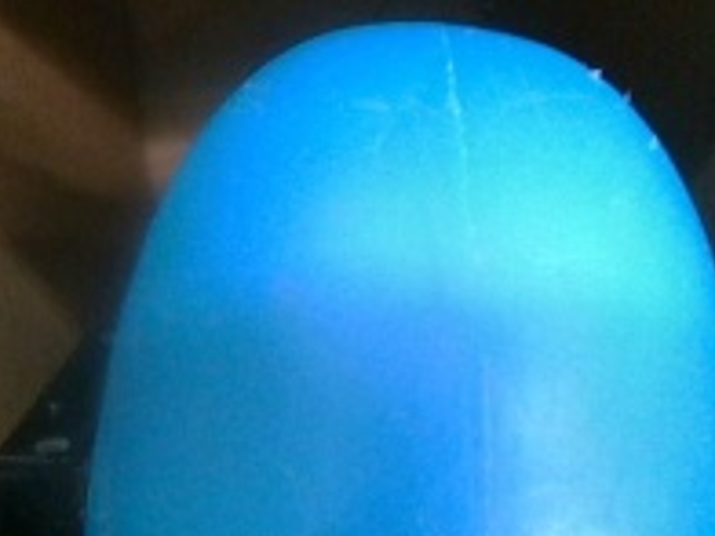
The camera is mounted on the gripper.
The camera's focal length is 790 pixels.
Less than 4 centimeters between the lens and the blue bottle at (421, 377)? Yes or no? no
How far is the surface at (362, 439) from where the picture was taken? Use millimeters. Depth: 59 millimeters.
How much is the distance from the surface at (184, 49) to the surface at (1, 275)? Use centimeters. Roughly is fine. Somewhere around 12 centimeters.
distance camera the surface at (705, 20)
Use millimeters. Depth: 107 millimeters.
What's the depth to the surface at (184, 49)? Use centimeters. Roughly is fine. Roughly 21 centimeters.
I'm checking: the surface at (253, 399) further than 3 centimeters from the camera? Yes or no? yes
